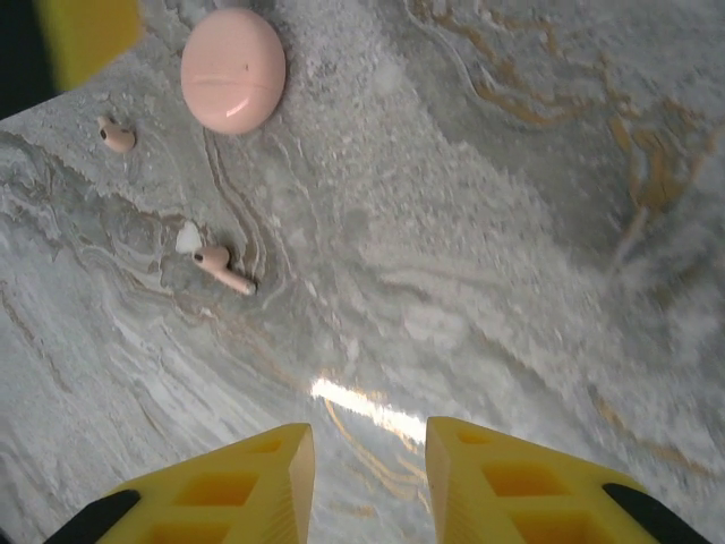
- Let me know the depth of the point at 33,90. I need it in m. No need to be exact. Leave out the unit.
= 0.12
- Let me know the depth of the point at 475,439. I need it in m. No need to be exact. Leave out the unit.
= 0.08
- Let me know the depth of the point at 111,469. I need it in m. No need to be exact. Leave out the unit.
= 0.28
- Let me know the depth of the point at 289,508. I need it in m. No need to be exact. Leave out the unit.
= 0.07
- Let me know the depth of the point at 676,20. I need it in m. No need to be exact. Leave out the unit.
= 0.12
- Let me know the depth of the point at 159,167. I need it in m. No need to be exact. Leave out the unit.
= 0.23
